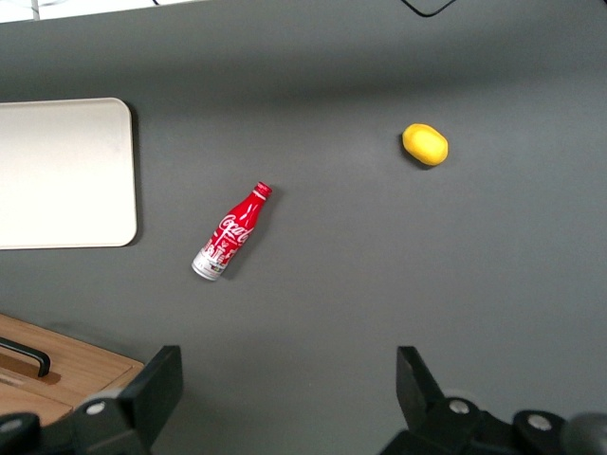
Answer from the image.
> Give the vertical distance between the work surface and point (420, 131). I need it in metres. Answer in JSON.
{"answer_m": 0.033}
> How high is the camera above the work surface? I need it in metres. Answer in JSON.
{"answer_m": 0.665}
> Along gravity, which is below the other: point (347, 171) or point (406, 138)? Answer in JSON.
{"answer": "point (347, 171)"}
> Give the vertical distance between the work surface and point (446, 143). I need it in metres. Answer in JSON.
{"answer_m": 0.028}
